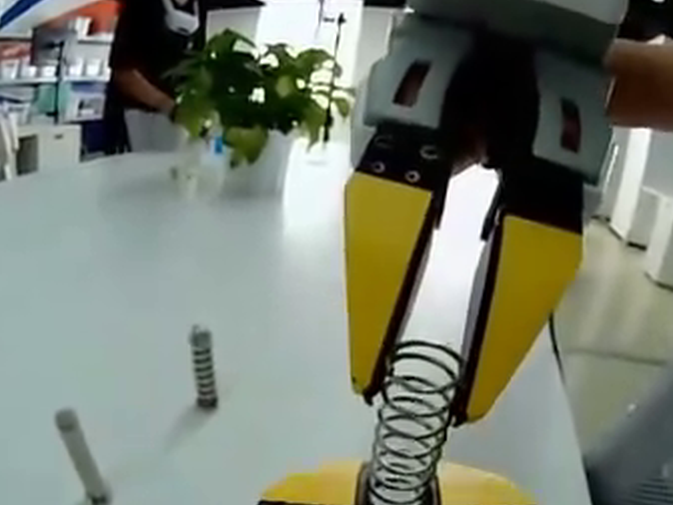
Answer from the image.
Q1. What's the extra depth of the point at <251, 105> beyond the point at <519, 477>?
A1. 56.0 cm

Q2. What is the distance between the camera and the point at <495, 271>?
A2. 8.6 cm

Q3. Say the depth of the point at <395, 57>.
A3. 12.5 cm

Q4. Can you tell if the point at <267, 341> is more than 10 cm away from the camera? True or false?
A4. true

